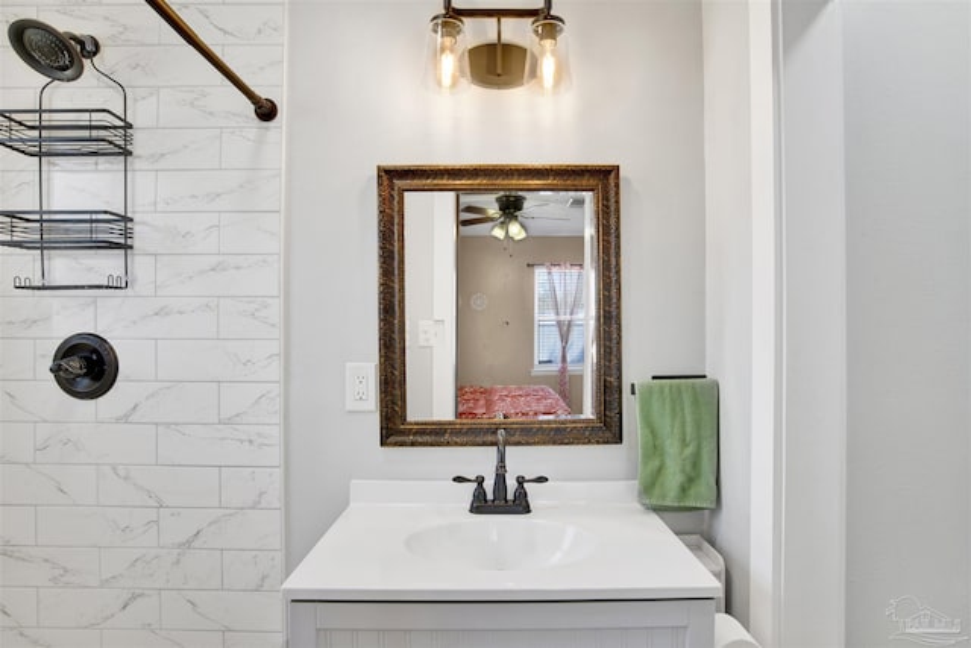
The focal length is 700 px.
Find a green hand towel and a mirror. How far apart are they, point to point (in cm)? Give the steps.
Green hand towel: pixel (678, 443), depth: about 161.9 cm
Mirror: pixel (499, 305), depth: about 166.7 cm
Difference in the image plane: about 52.5 cm
Depth difference = 166.7 - 161.9 = 4.8 cm
Straight-line distance = sqrt(difference in the image plane^2 + depth difference^2) = sqrt(52.5^2 + 4.8^2) = 52.7 cm
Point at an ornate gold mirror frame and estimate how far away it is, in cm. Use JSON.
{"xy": [396, 302], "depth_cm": 167.8}
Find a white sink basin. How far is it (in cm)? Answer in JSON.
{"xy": [502, 544], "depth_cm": 155.8}
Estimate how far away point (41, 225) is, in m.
1.609
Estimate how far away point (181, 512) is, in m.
1.657
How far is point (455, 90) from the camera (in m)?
1.687
